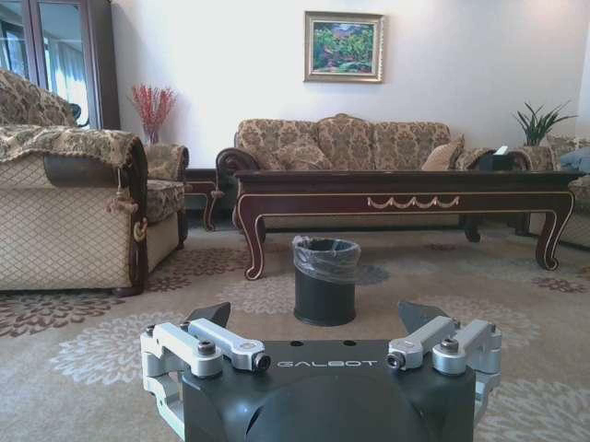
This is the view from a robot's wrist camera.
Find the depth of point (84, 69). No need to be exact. The camera is 3.1 meters from point (84, 69).
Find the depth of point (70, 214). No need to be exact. The camera is 1.4 meters from point (70, 214).
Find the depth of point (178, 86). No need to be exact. The camera is 3.5 meters from point (178, 86).
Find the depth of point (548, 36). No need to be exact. The camera is 3.7 meters from point (548, 36).
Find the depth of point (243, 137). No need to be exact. The camera is 3.3 meters from point (243, 137).
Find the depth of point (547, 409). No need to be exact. The camera is 0.8 meters from point (547, 409).
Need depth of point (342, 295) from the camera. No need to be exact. The camera is 1.2 meters from point (342, 295).
